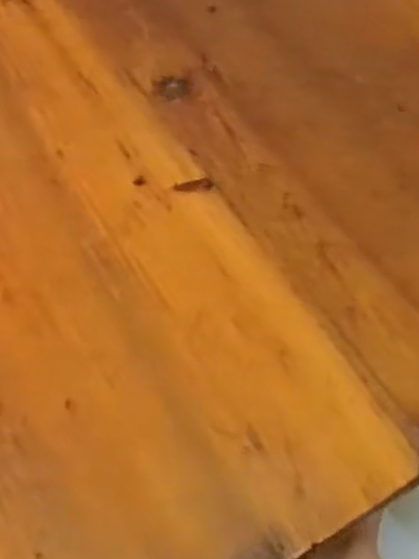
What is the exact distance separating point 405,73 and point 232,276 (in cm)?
22.9

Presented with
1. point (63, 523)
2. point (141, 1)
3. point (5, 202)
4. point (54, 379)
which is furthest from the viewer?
point (141, 1)

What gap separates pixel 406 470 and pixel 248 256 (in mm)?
144

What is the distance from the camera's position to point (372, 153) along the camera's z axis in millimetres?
524

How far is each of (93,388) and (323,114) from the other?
0.246 meters

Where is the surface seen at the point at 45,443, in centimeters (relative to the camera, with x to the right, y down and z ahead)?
(-7.8, 7.7, 40.6)

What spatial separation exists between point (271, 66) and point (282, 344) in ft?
0.770

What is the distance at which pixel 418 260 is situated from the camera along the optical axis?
47.8cm

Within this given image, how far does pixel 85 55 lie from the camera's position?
0.567 meters

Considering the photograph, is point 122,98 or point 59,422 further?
point 122,98

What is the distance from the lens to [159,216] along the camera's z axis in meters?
0.490

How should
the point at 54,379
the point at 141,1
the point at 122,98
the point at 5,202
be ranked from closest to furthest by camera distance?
the point at 54,379 < the point at 5,202 < the point at 122,98 < the point at 141,1

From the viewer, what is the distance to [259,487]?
39.8 cm

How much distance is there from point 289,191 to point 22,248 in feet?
0.539

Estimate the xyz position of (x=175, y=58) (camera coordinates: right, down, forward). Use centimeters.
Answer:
(-2.4, -15.9, 56.7)

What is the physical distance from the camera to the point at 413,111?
553 mm

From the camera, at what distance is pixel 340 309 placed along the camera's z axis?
0.459m

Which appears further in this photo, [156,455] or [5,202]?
[5,202]

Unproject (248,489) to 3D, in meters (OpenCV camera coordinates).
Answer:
(0.019, 0.097, 0.396)

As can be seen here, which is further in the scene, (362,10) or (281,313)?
(362,10)

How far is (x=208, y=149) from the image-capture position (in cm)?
52.1

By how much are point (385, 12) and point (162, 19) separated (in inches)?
7.04

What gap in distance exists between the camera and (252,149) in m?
0.519
